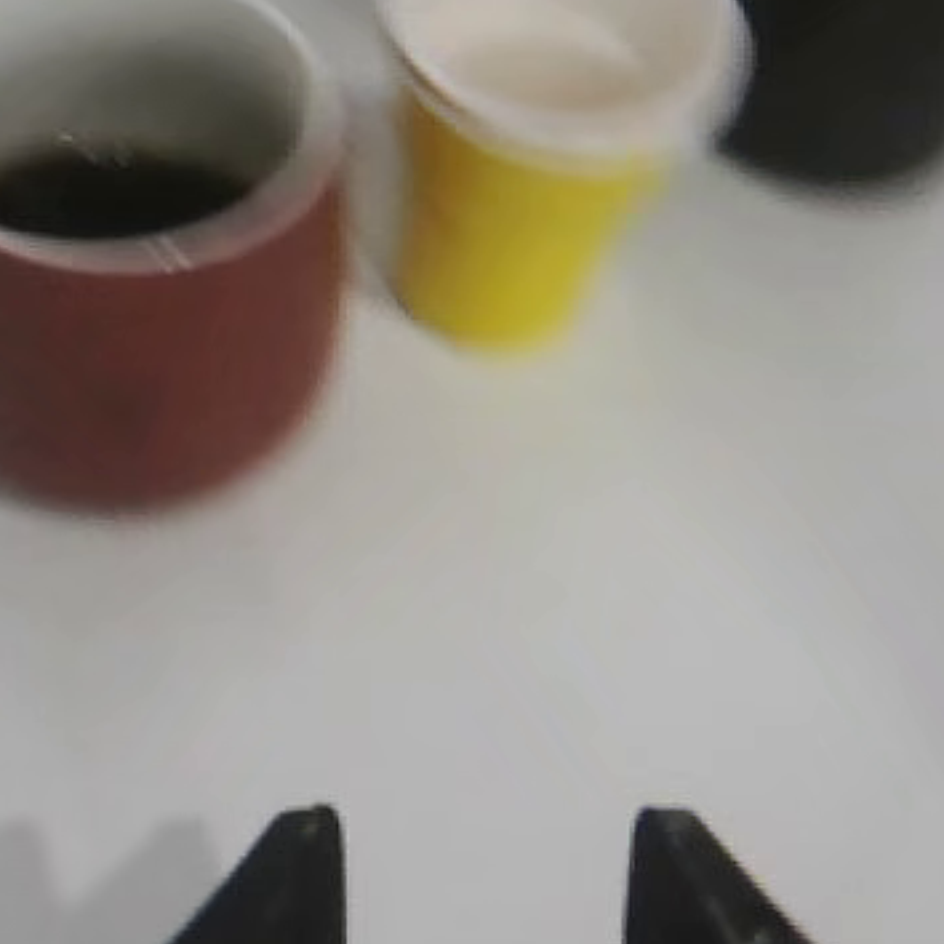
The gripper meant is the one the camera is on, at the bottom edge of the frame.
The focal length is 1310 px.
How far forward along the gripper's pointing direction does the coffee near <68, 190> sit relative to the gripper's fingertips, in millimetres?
approx. 152 millimetres
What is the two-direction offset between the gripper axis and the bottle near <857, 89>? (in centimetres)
right 8.4 centimetres, up 6.4 centimetres
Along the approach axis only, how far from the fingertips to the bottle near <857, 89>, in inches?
approx. 8.1 inches
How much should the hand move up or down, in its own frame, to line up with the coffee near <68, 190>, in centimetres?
up 4.8 centimetres
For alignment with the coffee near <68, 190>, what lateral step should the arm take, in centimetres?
left 7.6 centimetres
